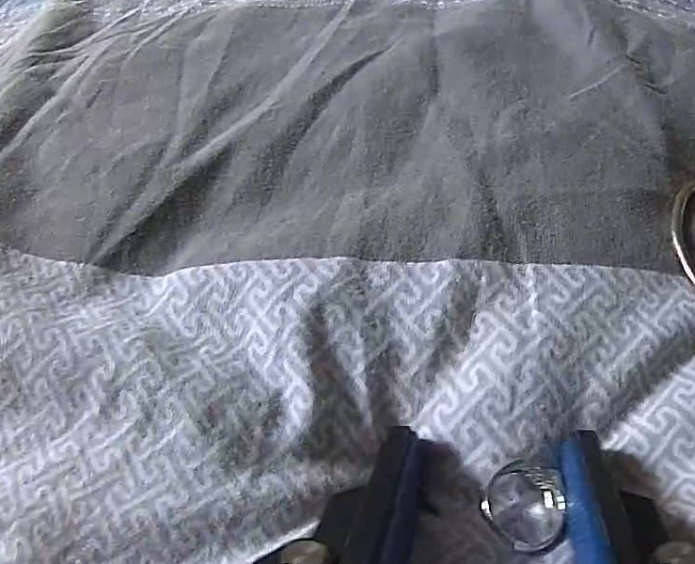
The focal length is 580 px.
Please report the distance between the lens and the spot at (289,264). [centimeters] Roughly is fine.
14 centimeters.
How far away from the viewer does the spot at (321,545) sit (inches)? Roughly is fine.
3 inches.
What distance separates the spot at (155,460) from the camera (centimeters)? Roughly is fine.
11 centimeters.
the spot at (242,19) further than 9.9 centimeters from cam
Yep.
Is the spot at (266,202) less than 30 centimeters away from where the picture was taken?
Yep.
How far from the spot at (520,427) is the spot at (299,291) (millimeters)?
57 millimeters.
